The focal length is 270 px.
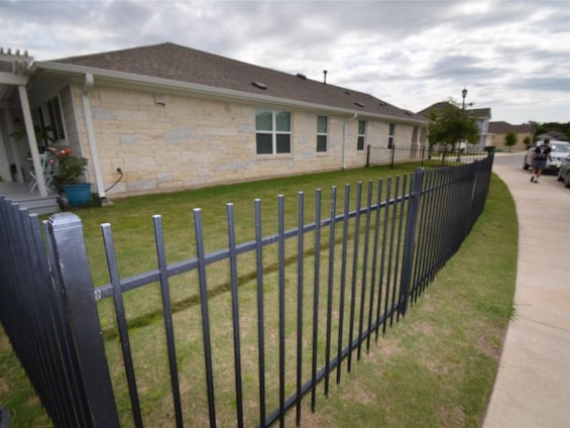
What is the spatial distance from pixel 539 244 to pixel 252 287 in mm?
4969

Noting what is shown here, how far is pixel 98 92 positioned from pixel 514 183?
1510cm

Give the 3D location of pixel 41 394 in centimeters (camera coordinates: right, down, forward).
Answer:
(-150, 111, 168)

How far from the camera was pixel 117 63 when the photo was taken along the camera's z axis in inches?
281

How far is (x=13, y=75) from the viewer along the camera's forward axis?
612 centimetres

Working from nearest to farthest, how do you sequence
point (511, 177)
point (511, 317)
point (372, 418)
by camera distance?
point (372, 418) → point (511, 317) → point (511, 177)

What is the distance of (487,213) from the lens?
6806mm

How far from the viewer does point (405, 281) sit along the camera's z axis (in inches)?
108

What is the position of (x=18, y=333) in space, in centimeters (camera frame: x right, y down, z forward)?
(-174, 78, 177)

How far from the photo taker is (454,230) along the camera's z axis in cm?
403

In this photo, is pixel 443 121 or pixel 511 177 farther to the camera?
pixel 443 121

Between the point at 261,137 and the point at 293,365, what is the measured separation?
31.3ft

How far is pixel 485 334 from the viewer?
2.58 m

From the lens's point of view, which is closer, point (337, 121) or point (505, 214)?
point (505, 214)

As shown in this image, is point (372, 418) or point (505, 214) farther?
point (505, 214)

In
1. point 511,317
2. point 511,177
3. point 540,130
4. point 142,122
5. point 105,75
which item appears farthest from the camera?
point 540,130

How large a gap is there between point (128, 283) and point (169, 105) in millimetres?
8193

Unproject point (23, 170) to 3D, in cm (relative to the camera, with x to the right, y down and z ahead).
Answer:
(-964, -162, 1001)

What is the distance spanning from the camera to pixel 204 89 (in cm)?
799

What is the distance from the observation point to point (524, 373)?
212 cm

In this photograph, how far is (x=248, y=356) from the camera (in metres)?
2.28

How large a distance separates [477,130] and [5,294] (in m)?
22.9

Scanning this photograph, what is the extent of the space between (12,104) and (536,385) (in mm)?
15206
